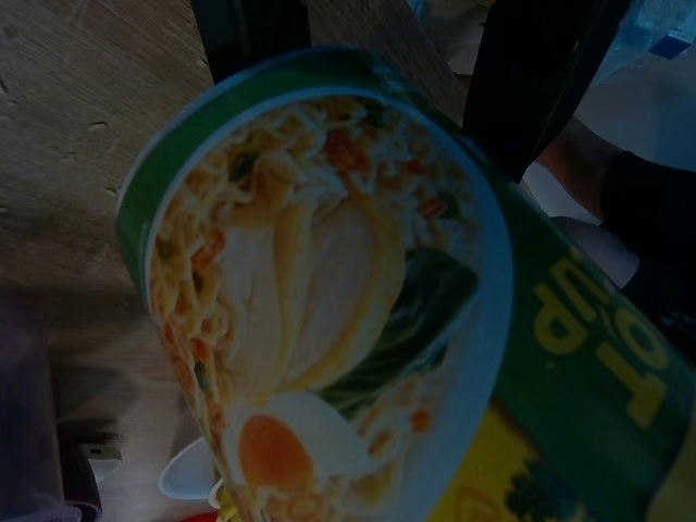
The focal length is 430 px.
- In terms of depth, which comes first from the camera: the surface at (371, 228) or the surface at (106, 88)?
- The surface at (371, 228).
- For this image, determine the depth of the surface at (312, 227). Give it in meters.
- 0.060 m.
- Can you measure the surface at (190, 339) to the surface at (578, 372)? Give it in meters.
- 0.053 m.
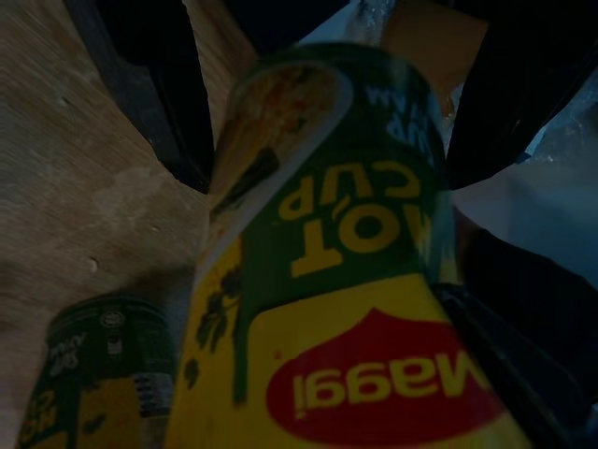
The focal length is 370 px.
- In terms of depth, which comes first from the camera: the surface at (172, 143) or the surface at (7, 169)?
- The surface at (172, 143).
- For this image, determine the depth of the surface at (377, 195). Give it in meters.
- 0.065 m.
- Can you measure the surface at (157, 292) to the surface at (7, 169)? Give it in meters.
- 0.106 m.
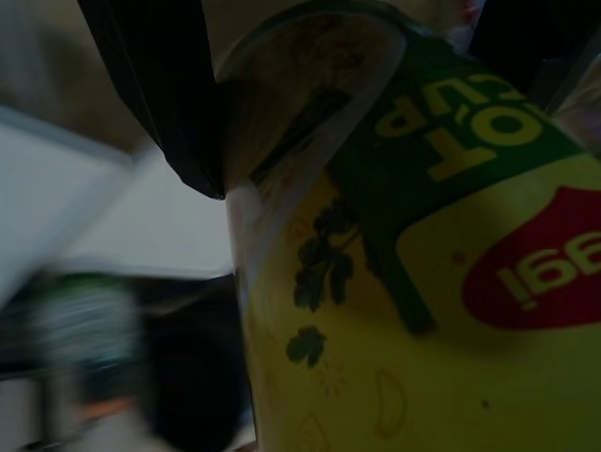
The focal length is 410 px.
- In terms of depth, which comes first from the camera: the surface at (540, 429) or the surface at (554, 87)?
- The surface at (540, 429).
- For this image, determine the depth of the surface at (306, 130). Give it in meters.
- 0.068 m.
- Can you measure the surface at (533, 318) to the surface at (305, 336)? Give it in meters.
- 0.030 m.
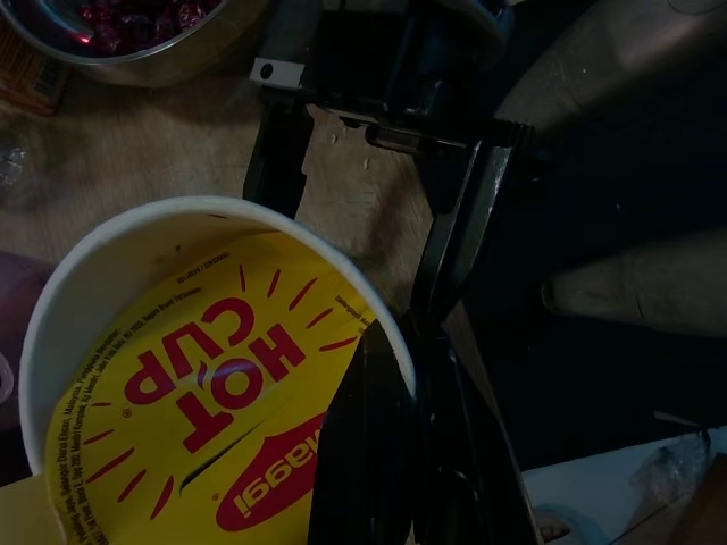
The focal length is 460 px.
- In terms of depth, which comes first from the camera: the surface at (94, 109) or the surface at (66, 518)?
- The surface at (66, 518).
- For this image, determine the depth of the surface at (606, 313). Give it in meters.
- 0.540 m.
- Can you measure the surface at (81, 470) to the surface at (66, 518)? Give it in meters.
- 0.010 m.
